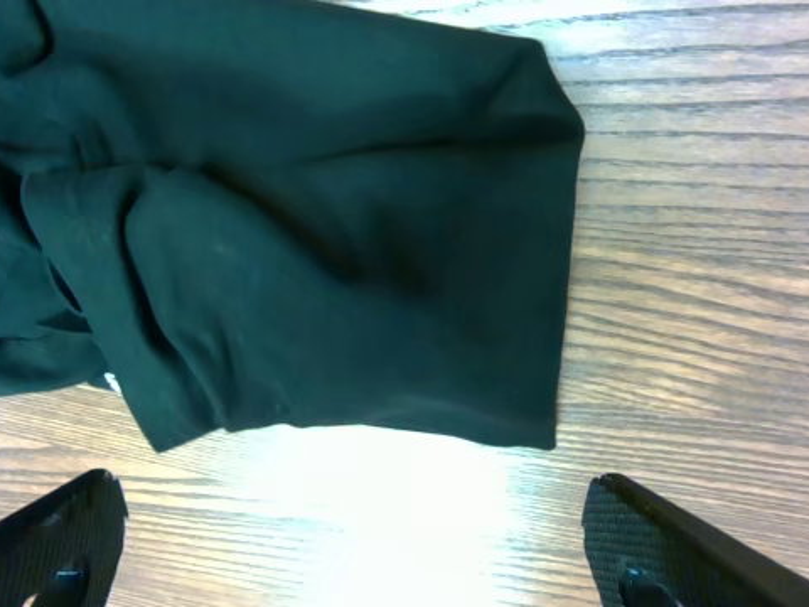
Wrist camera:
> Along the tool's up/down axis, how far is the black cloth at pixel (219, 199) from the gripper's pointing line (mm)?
Up 19mm
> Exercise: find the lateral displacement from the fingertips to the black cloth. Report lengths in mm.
Left 52mm
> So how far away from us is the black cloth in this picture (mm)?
212mm
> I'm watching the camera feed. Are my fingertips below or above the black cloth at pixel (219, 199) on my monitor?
Below
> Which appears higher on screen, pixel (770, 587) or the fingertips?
The fingertips
